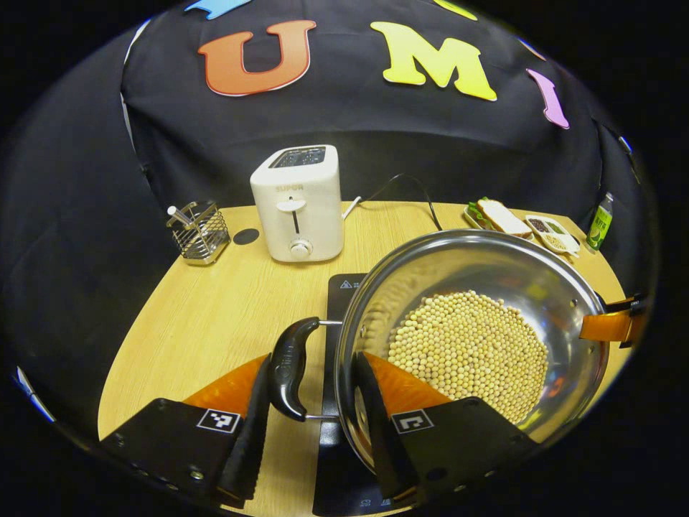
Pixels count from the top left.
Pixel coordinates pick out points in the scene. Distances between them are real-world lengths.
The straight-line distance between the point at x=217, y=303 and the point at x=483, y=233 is 37.2 centimeters.
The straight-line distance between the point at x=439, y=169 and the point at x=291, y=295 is 56.6 centimeters.
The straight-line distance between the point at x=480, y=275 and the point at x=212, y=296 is 37.9 centimeters.
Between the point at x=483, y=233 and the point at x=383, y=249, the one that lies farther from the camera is the point at x=383, y=249.
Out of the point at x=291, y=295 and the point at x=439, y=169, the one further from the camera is the point at x=439, y=169.
